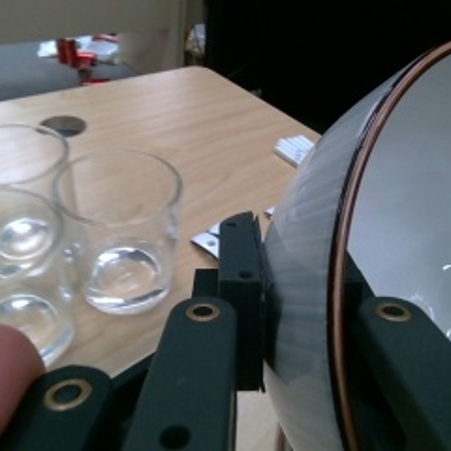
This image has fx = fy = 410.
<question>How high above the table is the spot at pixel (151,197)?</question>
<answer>5.6 cm</answer>
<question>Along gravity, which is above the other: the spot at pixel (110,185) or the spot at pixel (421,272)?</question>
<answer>The spot at pixel (421,272)</answer>
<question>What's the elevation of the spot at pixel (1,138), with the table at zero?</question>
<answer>7.6 cm</answer>
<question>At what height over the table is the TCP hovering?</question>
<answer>15.1 cm</answer>
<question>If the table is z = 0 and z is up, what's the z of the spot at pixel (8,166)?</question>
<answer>6.0 cm</answer>
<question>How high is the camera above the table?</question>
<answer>22.9 cm</answer>
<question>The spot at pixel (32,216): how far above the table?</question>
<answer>7.1 cm</answer>
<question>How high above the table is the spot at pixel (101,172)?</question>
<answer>7.0 cm</answer>
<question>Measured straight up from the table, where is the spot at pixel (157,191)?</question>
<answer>6.4 cm</answer>
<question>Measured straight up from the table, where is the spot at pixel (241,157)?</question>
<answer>0.0 cm</answer>
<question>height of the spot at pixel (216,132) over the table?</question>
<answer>0.0 cm</answer>
